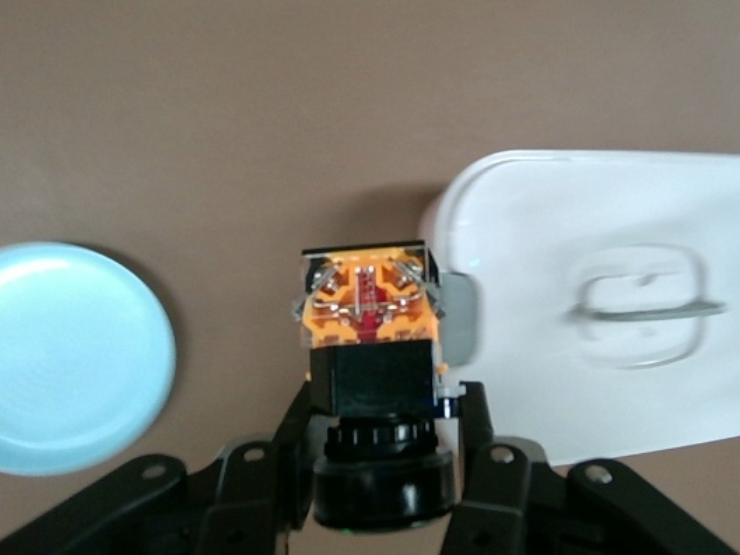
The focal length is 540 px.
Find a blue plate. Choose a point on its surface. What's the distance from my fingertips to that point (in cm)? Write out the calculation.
Where the fingertips would meet: pixel (391, 430), depth ≈ 16.4 cm
Blue plate: pixel (74, 344), depth ≈ 44.2 cm
Forward = object depth - fingertip depth = 44.2 - 16.4 = 27.8 cm
Right of the fingertips ≈ -27.8 cm
Down from the fingertips ≈ 3.6 cm
Distance = √(forward² + right² + down²) = √(27.8² + (-27.8)² + 3.6²) = 39.5 cm
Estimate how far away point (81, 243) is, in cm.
44.9
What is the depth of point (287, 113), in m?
0.491
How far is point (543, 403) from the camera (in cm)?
39.9
